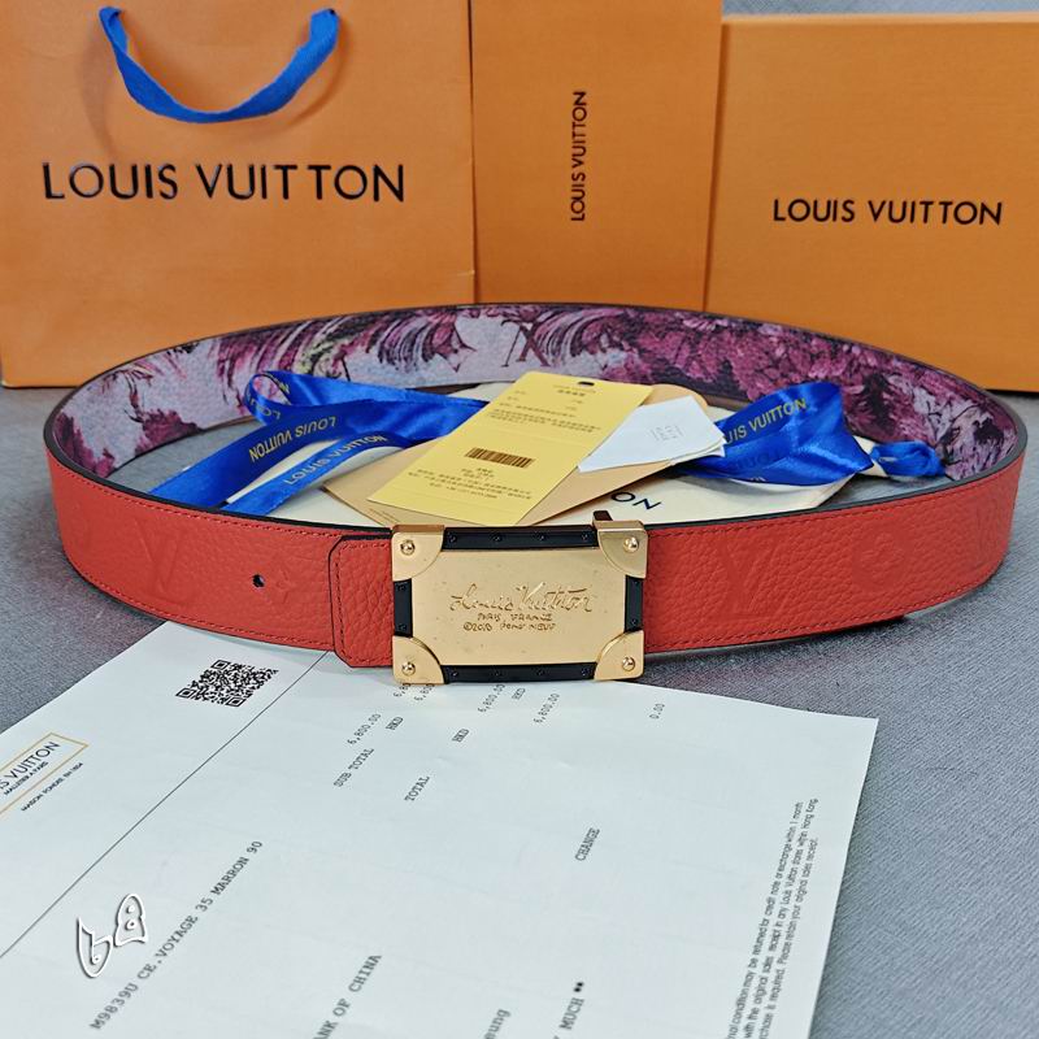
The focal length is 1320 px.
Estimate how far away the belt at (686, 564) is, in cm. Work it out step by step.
Endpoints: (48, 485), (1028, 449)
Physical size ≈ 36.6 cm
Size in pixels = √((1028 − 48)² + (485 − 449)²) = 981 px
Distance = focal length × physical size ÷ size in pixels = 1320 × 36.6 ÷ 981 = 49.2 cm
